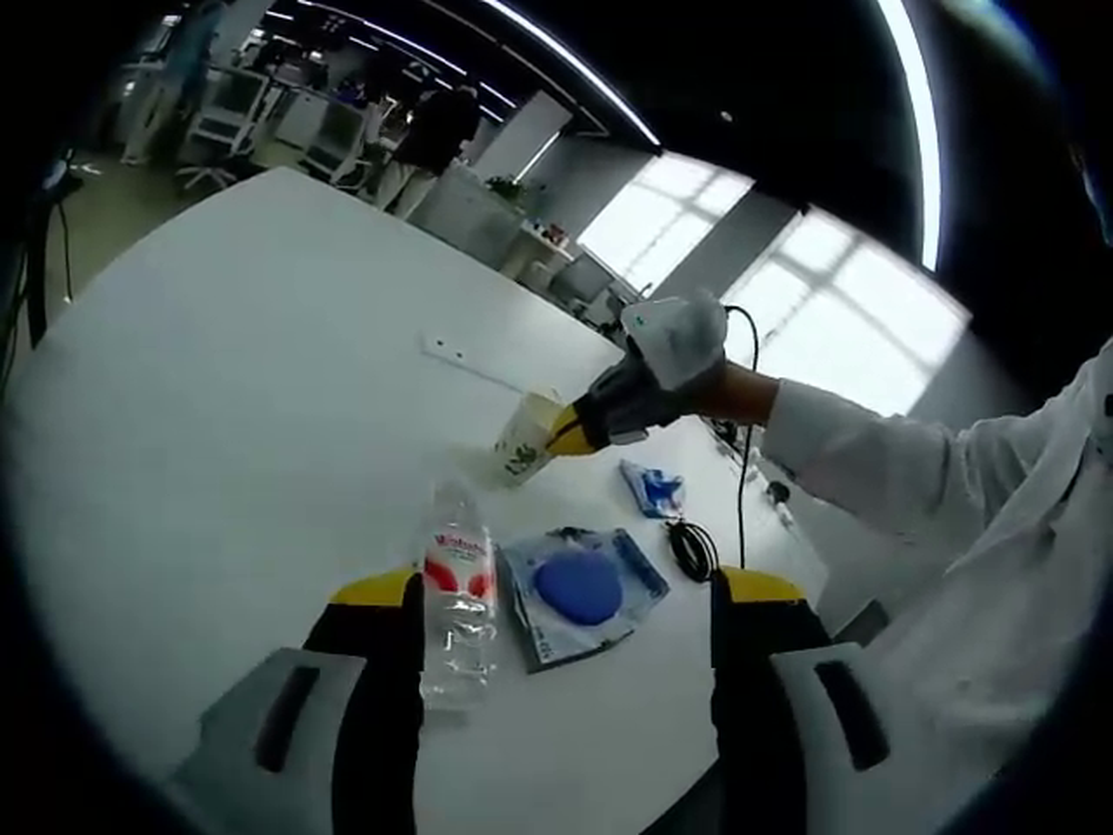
I'm curious how long the cup is. Round it. Say it as you would aloud.
Ten centimetres

Does a 9 centimetres opening suffice to grasp the cup across its width? Yes or no?
Yes

